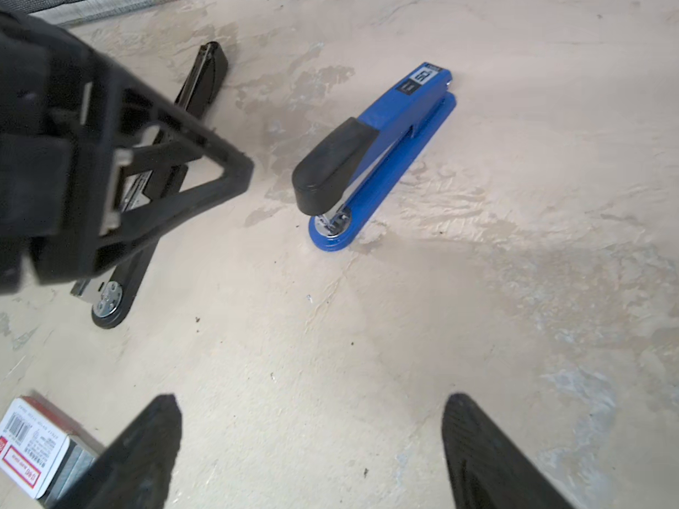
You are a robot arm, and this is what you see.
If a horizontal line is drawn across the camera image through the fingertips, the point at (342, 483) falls below it.
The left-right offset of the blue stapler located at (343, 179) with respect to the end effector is 23 millimeters right.
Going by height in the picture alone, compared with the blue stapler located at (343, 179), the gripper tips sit lower.
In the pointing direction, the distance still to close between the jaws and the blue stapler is 153 millimeters.
